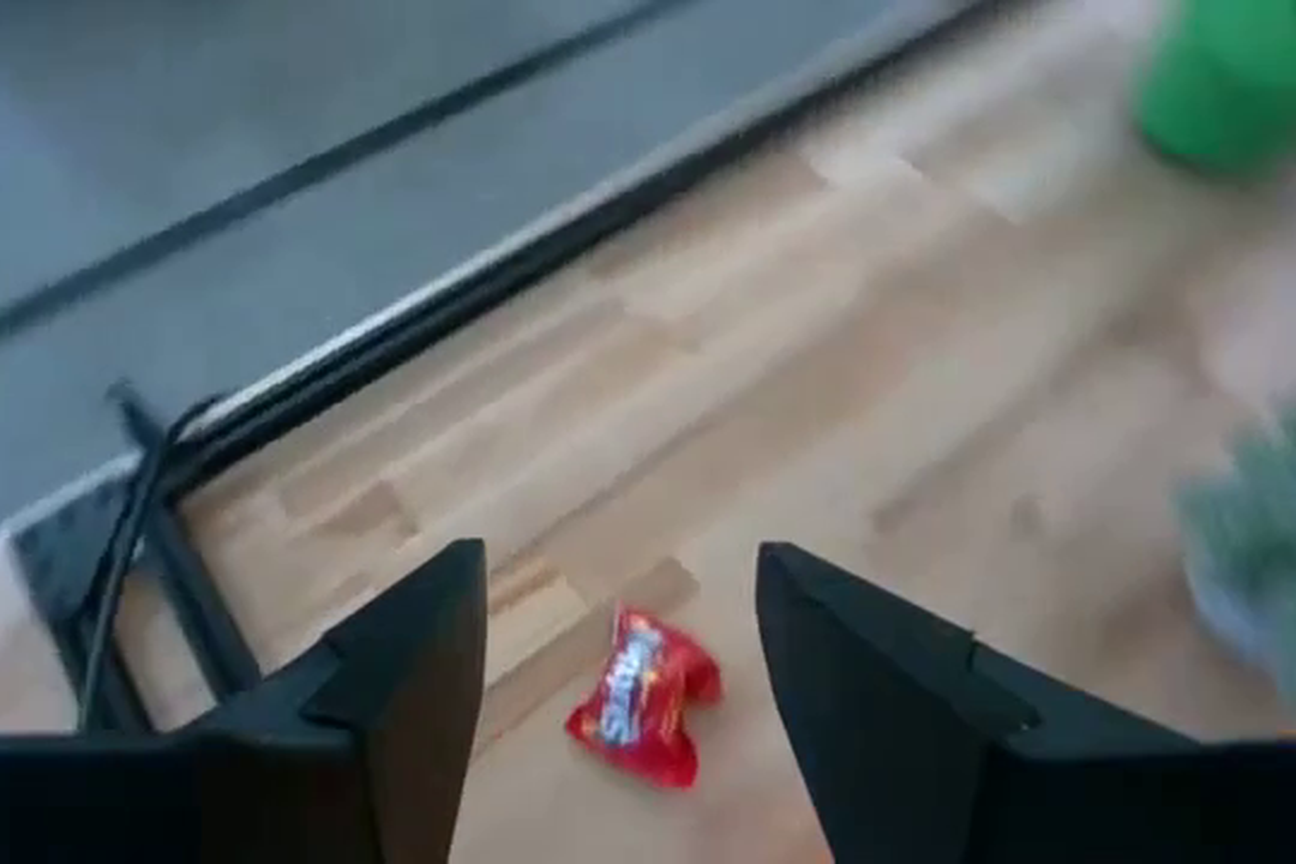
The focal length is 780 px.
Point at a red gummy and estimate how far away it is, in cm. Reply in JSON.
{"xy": [625, 723], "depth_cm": 35.0}
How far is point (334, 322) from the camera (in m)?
1.509
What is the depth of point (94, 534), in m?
0.398
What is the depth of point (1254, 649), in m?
0.338
